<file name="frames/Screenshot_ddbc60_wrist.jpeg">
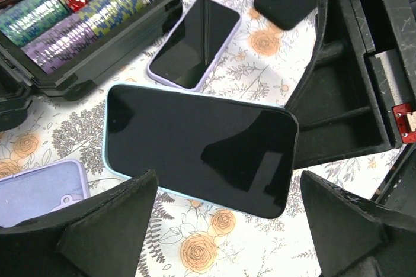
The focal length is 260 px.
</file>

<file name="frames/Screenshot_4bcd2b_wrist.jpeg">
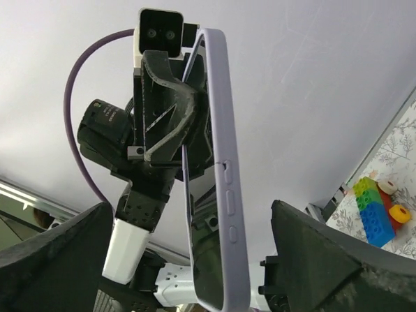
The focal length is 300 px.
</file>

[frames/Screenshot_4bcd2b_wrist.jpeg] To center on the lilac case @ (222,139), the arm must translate right.
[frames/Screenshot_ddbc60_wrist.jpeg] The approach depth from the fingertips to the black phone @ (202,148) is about 0.027 m.
